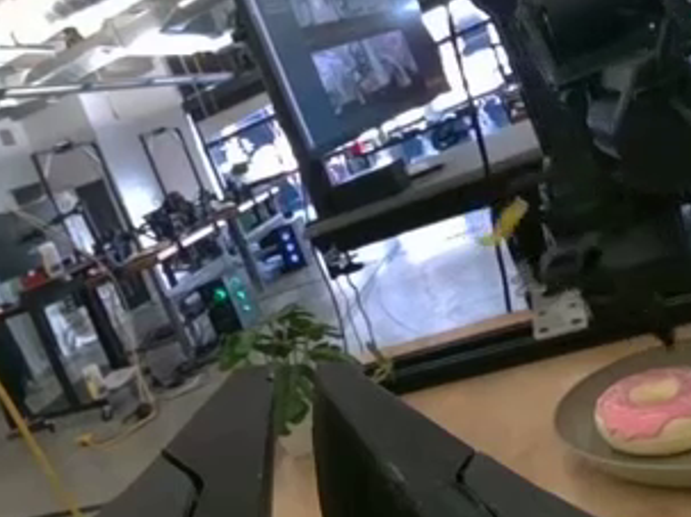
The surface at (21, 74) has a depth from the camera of 16.9 feet.
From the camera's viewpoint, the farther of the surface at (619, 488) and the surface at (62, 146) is the surface at (62, 146).
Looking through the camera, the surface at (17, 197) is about 17.3 feet away.
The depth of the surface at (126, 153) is 17.5 feet.
